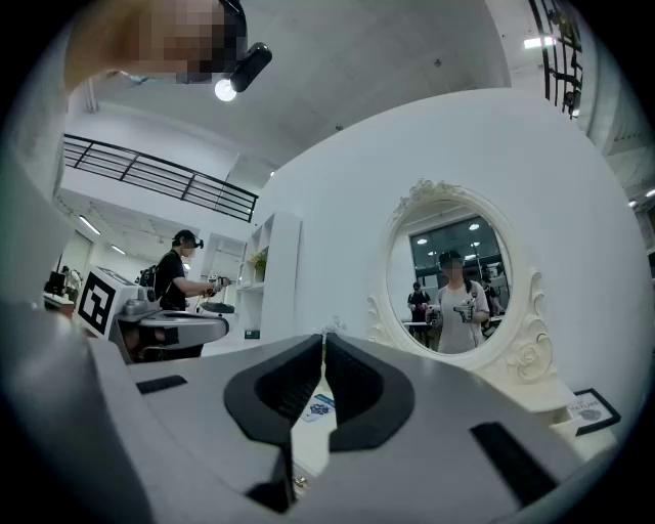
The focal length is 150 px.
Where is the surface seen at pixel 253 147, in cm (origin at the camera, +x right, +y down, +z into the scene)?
(-227.7, -333.0, 375.0)

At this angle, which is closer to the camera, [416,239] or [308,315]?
[416,239]

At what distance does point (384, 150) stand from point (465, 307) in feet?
3.025

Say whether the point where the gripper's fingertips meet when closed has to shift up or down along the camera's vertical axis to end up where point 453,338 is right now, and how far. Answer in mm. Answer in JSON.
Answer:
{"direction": "down", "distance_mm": 212}

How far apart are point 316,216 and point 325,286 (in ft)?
1.867

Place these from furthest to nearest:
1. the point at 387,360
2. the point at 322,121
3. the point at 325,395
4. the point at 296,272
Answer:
the point at 322,121
the point at 296,272
the point at 325,395
the point at 387,360

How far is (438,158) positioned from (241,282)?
1912 mm

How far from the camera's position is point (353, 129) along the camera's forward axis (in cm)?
111.4

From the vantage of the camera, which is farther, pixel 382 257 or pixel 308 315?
pixel 308 315

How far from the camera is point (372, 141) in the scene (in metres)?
0.903

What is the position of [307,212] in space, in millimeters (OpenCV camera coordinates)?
(-193, -411, 1309)

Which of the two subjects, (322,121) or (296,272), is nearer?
(296,272)

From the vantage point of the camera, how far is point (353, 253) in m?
0.823

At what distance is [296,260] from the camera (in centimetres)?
124.5

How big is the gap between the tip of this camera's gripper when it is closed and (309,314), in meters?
0.927

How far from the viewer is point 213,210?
8.701ft

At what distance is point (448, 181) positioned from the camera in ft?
1.520

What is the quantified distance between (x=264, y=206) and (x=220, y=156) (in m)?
2.810

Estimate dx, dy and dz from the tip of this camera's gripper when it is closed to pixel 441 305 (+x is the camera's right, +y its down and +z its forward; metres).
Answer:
(0.406, 0.111, 0.363)

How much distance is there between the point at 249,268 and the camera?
1453 millimetres

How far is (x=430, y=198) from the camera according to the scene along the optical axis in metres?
0.528

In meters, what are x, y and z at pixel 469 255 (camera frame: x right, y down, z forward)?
(0.486, -0.014, 0.431)

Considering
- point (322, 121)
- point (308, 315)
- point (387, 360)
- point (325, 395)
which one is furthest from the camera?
point (322, 121)

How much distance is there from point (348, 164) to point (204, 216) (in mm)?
2923

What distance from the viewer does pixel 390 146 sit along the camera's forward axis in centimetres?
77.3

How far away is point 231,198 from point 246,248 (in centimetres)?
232.6

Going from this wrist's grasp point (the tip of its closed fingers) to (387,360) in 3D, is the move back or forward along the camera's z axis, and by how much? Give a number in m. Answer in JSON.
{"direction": "back", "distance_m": 0.039}
